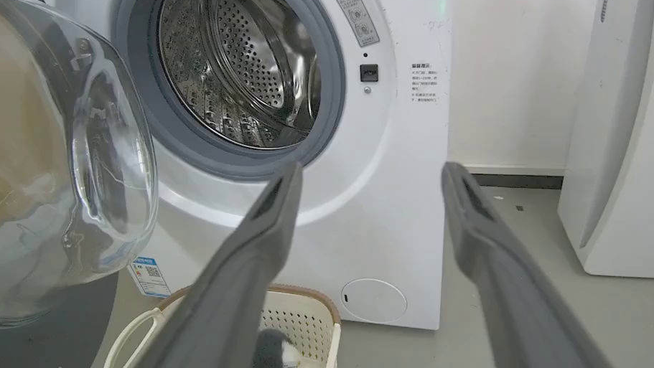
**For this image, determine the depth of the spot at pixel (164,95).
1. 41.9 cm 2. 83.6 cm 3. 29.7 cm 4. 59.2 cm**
4

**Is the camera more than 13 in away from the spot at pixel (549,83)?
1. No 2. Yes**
2

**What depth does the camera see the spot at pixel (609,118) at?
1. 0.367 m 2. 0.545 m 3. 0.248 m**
2

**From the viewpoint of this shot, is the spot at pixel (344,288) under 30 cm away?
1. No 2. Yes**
1

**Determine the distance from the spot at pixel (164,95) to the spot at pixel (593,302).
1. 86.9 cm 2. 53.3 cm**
1

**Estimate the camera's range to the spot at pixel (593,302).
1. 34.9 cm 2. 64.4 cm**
2

